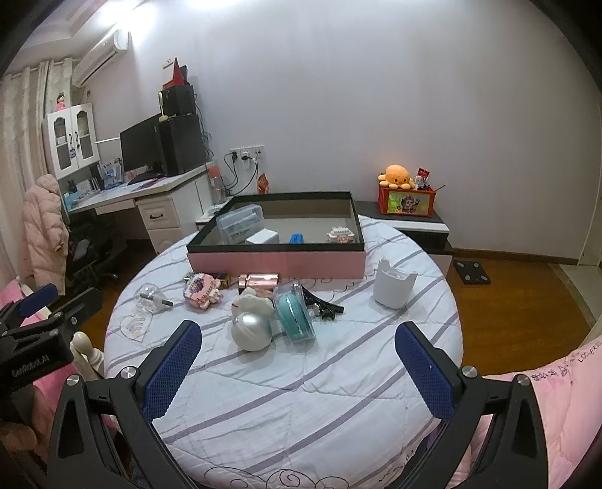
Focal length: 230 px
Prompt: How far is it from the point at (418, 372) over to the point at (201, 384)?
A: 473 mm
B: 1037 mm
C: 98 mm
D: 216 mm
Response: D: 216 mm

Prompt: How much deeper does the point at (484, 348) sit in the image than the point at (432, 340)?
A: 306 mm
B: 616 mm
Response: B: 616 mm

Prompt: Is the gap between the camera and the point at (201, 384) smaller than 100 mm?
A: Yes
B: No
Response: B: No

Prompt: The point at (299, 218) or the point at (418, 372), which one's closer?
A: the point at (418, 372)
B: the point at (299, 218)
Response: A: the point at (418, 372)

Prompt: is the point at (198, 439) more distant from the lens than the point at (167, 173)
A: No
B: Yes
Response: A: No

